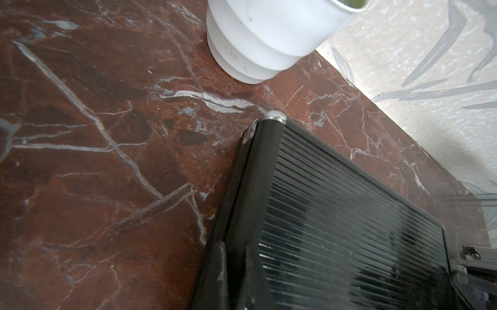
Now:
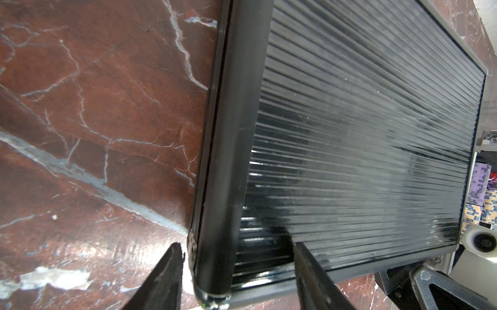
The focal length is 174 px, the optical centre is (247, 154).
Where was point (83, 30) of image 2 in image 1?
[131, 251]
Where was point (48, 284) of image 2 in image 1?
out of view
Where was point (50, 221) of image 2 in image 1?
out of view
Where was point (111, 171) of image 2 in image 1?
out of view
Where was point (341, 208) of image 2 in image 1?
out of view
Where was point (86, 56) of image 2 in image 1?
[128, 274]
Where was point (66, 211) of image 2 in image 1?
out of view
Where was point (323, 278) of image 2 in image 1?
on the gripper
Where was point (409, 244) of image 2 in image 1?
out of view
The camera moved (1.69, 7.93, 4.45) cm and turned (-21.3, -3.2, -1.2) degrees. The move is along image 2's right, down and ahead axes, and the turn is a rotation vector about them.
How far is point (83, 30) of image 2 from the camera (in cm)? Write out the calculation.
In image 1: (131, 251)
Lens distortion: small, but non-square pixels can throw off triangulation
Estimated depth ~ 9.9 cm
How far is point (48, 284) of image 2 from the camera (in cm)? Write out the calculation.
In image 1: out of view, so can't triangulate
Estimated depth ~ 10.3 cm
